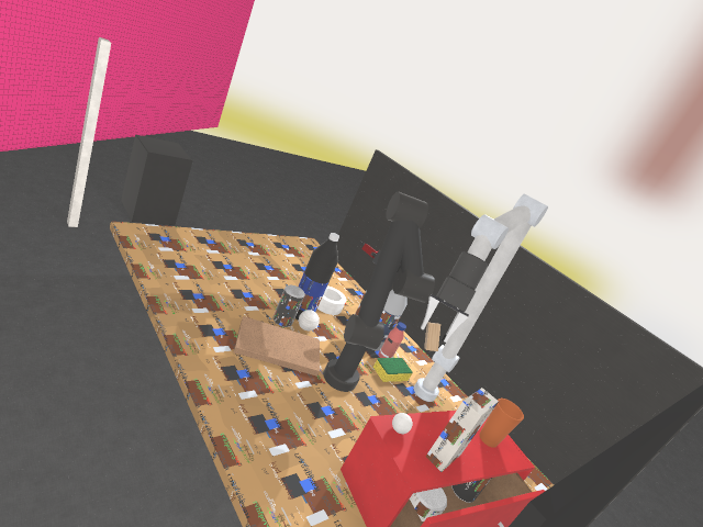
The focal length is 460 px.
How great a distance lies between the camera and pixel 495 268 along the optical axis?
1175 millimetres

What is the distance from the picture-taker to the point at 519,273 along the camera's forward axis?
156.9cm

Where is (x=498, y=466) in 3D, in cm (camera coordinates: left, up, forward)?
(-32.6, -45.1, 102.2)

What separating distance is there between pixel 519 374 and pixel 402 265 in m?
0.653

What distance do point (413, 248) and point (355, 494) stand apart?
60.6 cm

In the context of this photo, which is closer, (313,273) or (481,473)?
(481,473)

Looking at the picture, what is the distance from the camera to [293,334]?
1.402m

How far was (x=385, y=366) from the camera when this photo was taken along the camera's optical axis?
4.656 ft

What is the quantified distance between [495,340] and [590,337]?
319 millimetres

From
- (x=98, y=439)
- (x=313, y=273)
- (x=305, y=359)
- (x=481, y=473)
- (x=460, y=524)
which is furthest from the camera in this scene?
(x=98, y=439)

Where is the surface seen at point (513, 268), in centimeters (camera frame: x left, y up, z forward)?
(-55.9, -1.7, 158.4)

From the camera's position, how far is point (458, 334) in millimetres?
1306

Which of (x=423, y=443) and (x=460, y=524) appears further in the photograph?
(x=423, y=443)

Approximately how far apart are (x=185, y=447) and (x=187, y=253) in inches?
30.52

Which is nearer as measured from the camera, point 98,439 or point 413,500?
point 413,500

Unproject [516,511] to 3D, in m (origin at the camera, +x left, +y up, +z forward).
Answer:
(-0.359, -0.538, 0.998)

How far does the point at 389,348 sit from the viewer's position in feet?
4.911

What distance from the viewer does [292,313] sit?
1.430m

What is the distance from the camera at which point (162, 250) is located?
1547 millimetres

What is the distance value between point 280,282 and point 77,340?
1040 millimetres

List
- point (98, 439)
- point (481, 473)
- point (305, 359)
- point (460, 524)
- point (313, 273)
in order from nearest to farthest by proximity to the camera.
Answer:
point (460, 524) < point (481, 473) < point (305, 359) < point (313, 273) < point (98, 439)

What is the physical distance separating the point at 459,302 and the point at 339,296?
0.717 meters

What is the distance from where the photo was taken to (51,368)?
184.6cm
